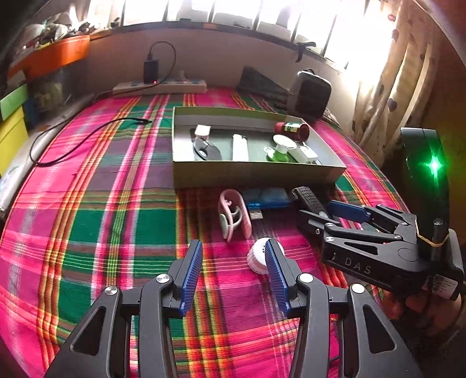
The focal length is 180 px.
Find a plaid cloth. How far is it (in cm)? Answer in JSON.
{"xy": [98, 219], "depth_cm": 13.6}
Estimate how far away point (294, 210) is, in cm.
19.3
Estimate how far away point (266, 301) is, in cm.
12.3
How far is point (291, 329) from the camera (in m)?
0.108
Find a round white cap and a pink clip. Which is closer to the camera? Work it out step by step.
Round white cap: at (256, 255), depth ≈ 13.0 cm
Pink clip: at (230, 197), depth ≈ 16.8 cm
Comparison: 13.0 < 16.8
Answer: round white cap
